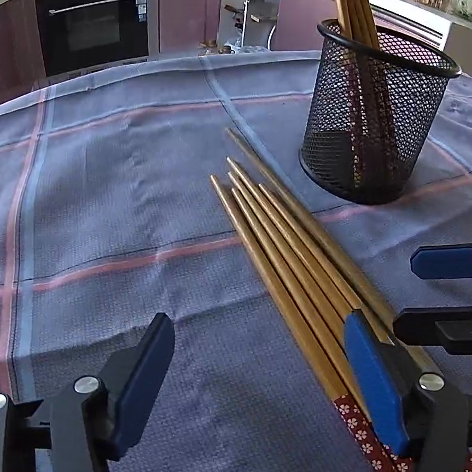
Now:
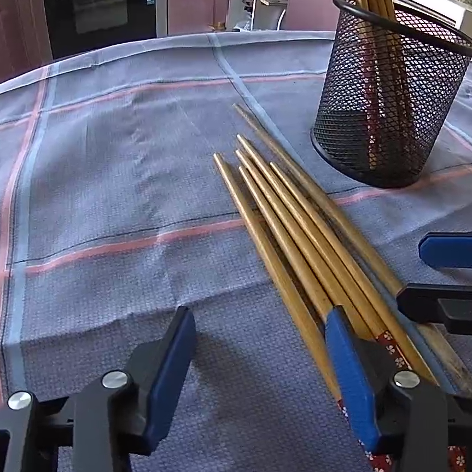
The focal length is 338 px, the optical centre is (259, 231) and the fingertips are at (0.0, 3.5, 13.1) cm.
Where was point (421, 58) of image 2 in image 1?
[400, 83]
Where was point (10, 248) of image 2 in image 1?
[16, 267]
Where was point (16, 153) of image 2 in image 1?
[18, 175]
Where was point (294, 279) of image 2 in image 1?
[285, 291]
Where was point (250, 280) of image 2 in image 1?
[243, 294]
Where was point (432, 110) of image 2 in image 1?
[413, 129]
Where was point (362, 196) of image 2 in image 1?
[348, 213]
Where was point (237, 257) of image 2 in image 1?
[231, 274]
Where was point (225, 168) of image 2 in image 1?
[220, 187]
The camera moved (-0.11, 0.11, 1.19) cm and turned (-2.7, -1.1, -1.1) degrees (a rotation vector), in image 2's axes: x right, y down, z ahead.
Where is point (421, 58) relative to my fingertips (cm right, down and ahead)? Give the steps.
Same point in image 1: (400, 83)
Lens distortion: too large to triangulate
Depth by eye ≈ 13.2 cm
Right of the camera ≈ 7.8 cm
Down from the camera ≈ -8.3 cm
Offset = (right, down, depth) − fingertips = (7.8, -8.3, 13.2) − (0.0, 3.5, 13.1) = (7.8, -11.8, 0.1) cm
Between the fingers? no
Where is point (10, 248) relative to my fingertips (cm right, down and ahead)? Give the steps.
Same point in image 1: (16, 267)
Lens distortion: too large to triangulate
Depth by eye ≈ 13.5 cm
Right of the camera ≈ -12.5 cm
Down from the camera ≈ 0.9 cm
Offset = (right, down, depth) − fingertips = (-12.5, 0.9, 13.5) − (0.0, 3.5, 13.1) = (-12.5, -2.6, 0.4) cm
Between the fingers? no
